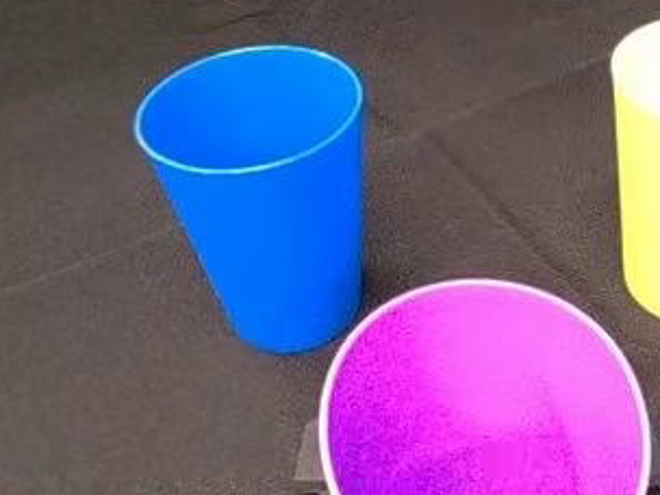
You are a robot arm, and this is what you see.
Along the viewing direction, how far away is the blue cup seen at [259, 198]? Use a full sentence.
The blue cup seen at [259, 198] appears at a camera distance of 22.3 centimeters.
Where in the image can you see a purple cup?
[485, 450]
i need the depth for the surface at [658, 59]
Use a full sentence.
The z-distance from the camera to the surface at [658, 59] is 24.4 centimeters.
